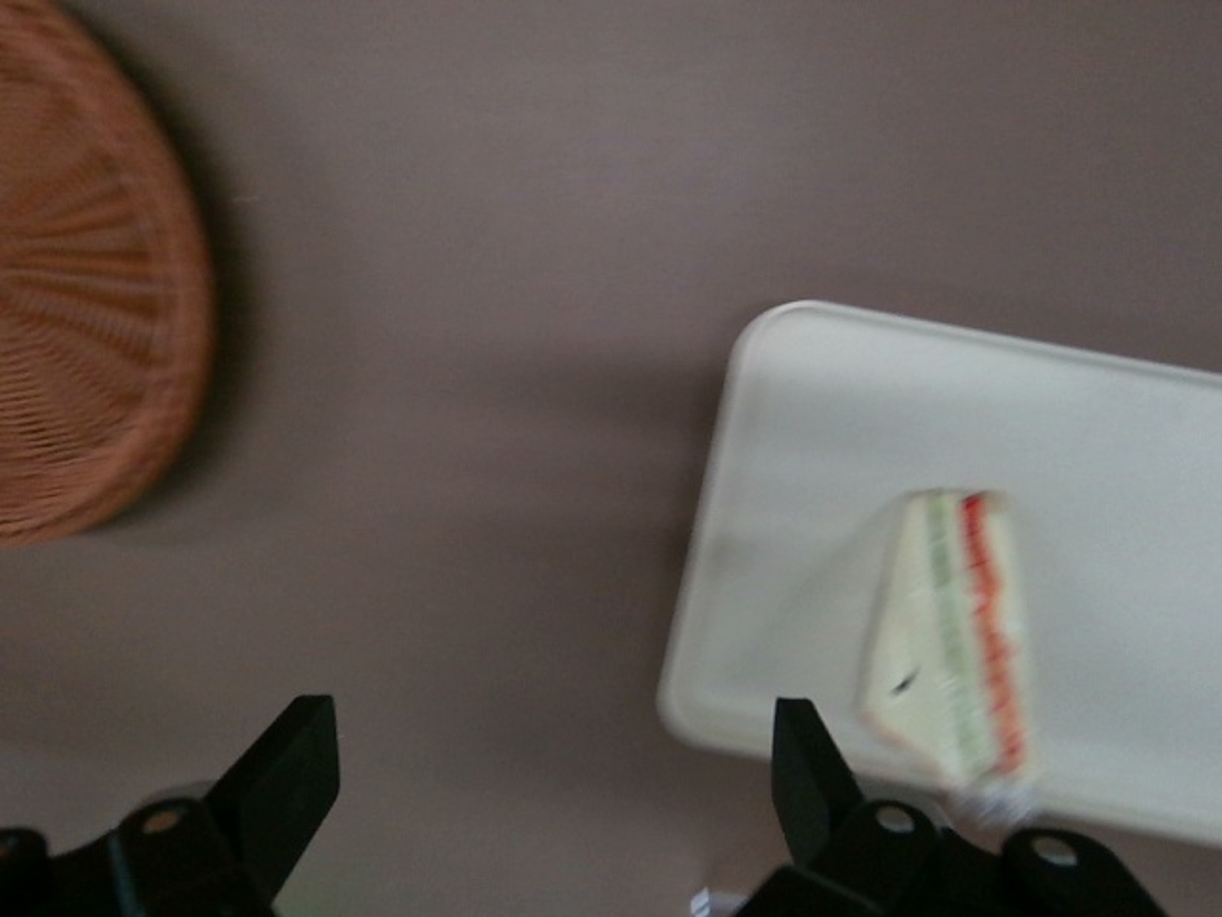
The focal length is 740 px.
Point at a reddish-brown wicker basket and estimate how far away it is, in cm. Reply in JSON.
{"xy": [104, 253], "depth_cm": 38.5}
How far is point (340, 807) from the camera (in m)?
0.495
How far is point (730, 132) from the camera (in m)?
0.356
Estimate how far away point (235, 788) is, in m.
0.114
